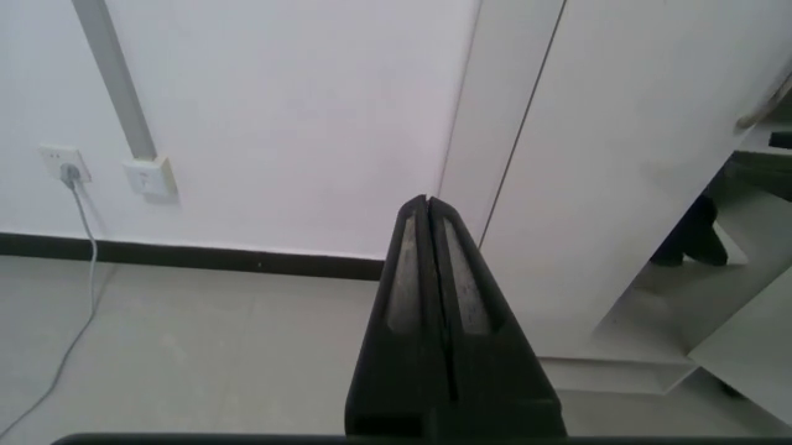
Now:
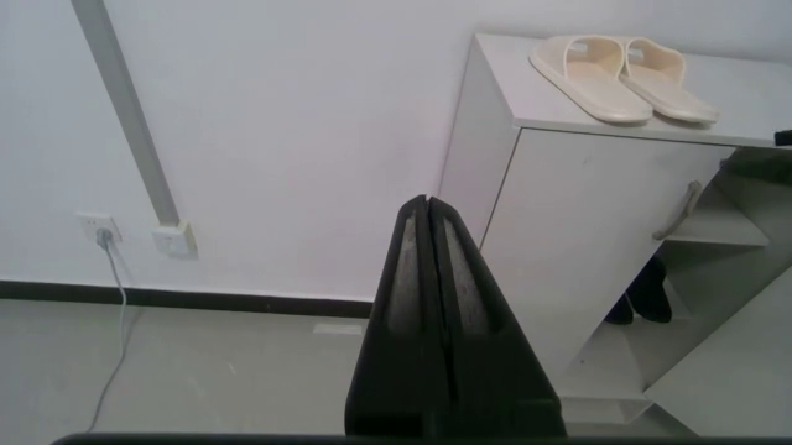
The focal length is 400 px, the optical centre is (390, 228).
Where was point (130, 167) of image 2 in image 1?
[97, 82]
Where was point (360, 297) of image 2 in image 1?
[363, 254]
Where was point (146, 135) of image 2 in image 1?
[114, 38]
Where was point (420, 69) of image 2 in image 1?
out of view
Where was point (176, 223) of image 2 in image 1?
[152, 157]
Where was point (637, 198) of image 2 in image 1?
[722, 60]
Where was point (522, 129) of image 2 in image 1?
out of view
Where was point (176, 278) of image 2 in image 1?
[154, 229]
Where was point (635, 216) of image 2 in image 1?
[715, 90]
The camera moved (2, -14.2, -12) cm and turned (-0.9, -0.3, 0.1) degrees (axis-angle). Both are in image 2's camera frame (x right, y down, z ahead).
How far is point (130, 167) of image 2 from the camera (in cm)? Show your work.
Same point in image 1: (97, 82)
Lens distortion: small
Without the rotation = (97, 82) rotated by (0.9, 0.3, -0.1) degrees = (98, 76)
Disparity in y = 76 - 167 = -91 px
Pixels from centre = 76 - 228 = -152 px
Depth = (focal length * move down - pixels from centre * move ahead) / disparity = (400 * (-14.2) - (-152) * (-12)) / (-91) = (-5680 - 1824) / (-91) = -7504 / (-91) = 82.5 cm
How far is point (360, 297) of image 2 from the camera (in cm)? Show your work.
Same point in image 1: (363, 254)
Lens distortion: small
Without the rotation = (363, 254) rotated by (0.9, 0.3, -0.1) degrees = (365, 248)
Disparity in y = 248 - 297 = -49 px
Pixels from centre = 248 - 228 = 20 px
Depth = (focal length * move down - pixels from centre * move ahead) / disparity = (400 * (-14.2) - 20 * (-12)) / (-49) = (-5680 - (-240)) / (-49) = -5440 / (-49) = 111.0 cm
